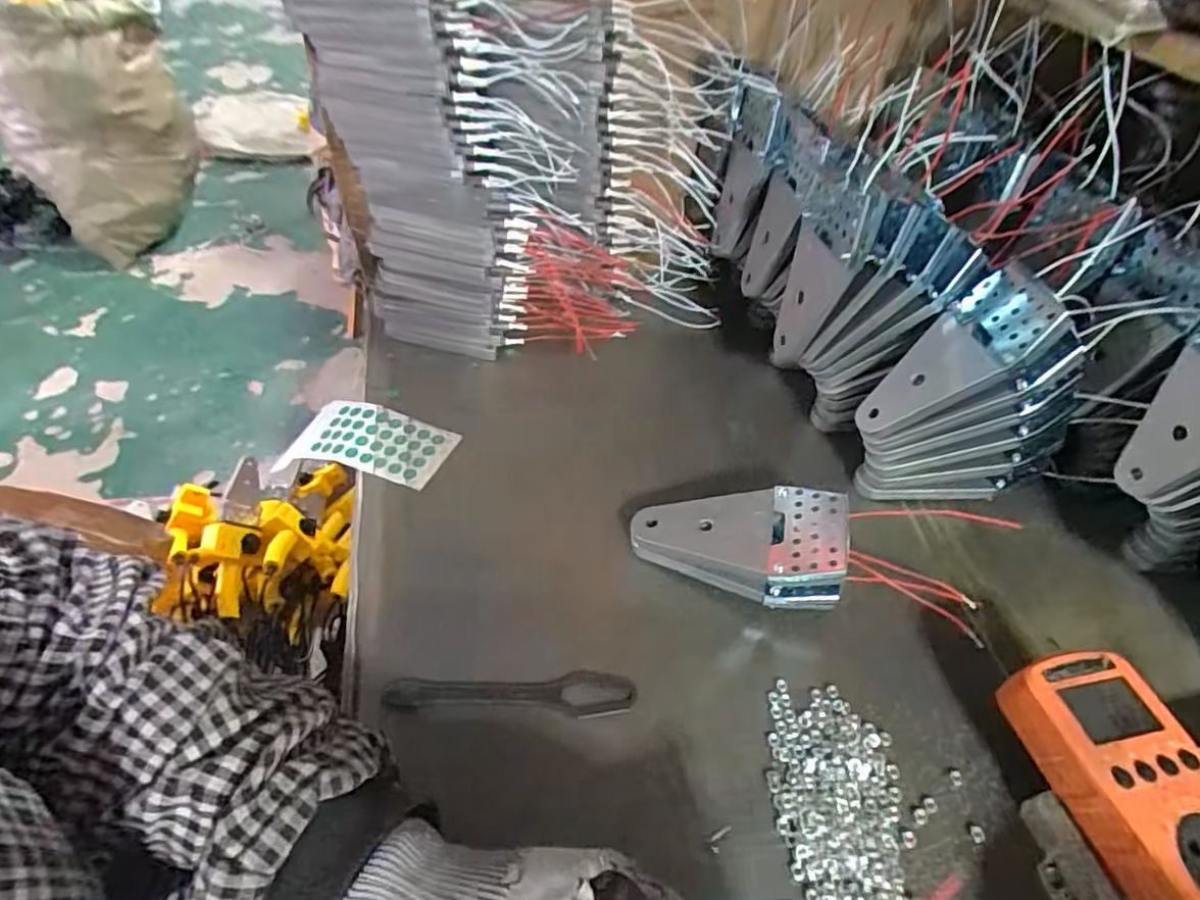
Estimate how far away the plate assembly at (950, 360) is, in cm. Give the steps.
Edges: (862, 435), (1041, 282)
Physical span across the view: about 15.6 cm
Span in pixels = sqrt((1041 - 862)^2 + (435 - 282)^2) = 235 px
Focal length: about 630 px
Distance from the camera = focal length * physical span / span in pixels = 630 * 15.6 / 235 = 41.8 cm
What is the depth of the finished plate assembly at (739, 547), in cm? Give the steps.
Edges: (631, 547), (849, 547)
Physical span across the view: about 14.0 cm
Span in pixels = 849 - 631 = 218 px
Distance from the camera = focal length * physical span / span in pixels = 630 * 14.0 / 218 = 40.5 cm
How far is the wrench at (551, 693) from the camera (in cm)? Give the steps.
Edges: (383, 693), (637, 693)
Physical span across the view: about 14.8 cm
Span in pixels = 637 - 383 = 254 px
Distance from the camera = focal length * physical span / span in pixels = 630 * 14.8 / 254 = 36.7 cm
